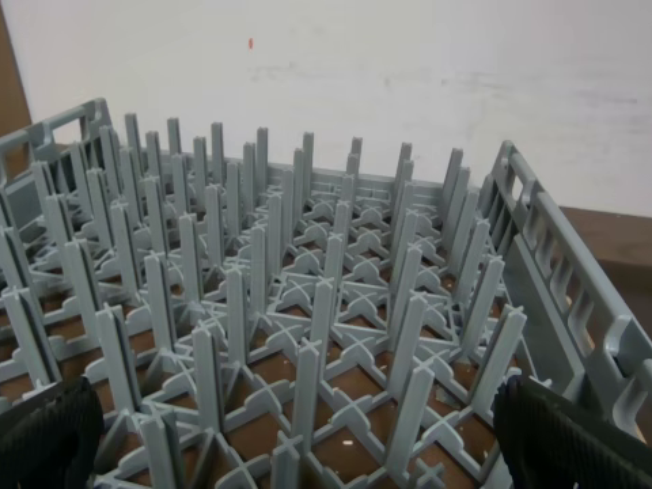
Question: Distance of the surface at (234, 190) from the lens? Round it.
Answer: 44 cm.

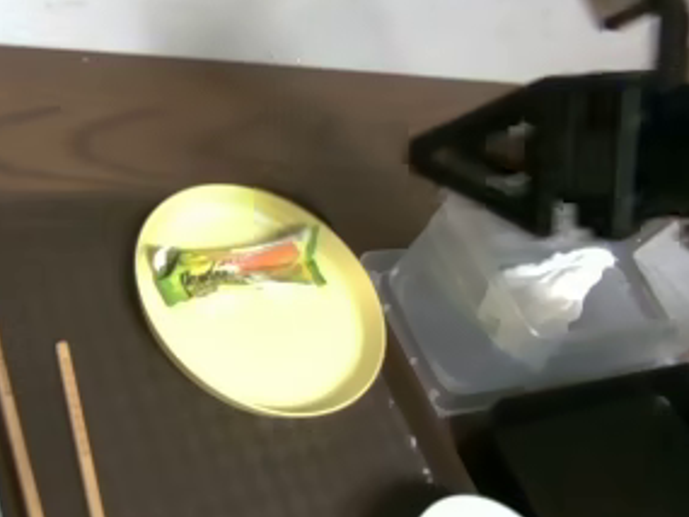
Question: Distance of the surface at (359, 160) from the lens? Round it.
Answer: 71 cm.

